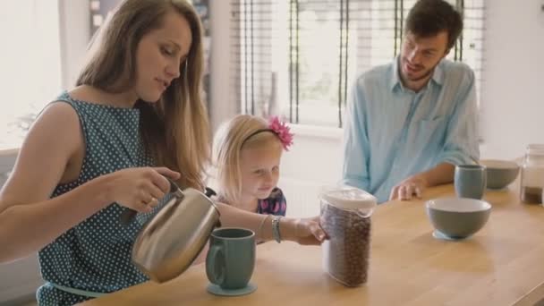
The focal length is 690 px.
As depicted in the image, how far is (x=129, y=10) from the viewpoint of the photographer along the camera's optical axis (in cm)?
147

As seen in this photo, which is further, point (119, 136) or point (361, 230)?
point (119, 136)

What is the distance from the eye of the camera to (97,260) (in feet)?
4.83

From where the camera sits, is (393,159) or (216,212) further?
(393,159)

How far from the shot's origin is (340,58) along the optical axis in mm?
3805

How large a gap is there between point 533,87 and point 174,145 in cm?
208

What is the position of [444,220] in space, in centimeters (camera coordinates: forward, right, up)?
(156, 39, -15)

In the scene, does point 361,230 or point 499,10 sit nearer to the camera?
point 361,230

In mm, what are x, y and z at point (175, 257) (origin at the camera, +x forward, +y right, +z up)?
(1123, -156, -169)

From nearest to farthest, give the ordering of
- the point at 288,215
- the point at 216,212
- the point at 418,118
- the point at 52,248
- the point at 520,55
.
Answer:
the point at 216,212 < the point at 52,248 < the point at 418,118 < the point at 520,55 < the point at 288,215

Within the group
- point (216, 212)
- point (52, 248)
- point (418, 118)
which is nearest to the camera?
point (216, 212)

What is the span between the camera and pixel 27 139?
132 cm

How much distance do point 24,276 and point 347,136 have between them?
1.38 m

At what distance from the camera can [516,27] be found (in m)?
3.12

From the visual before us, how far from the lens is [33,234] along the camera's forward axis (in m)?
1.23

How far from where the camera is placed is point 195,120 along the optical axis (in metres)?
1.65

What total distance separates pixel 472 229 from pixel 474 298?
381mm

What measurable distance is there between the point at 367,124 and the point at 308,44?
1.58 m

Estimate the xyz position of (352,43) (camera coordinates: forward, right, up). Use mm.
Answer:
(3779, 442, 598)

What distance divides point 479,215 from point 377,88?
1.01m

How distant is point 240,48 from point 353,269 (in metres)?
3.08

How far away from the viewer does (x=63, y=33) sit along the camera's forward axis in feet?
11.4

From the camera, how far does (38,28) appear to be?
3.41 meters
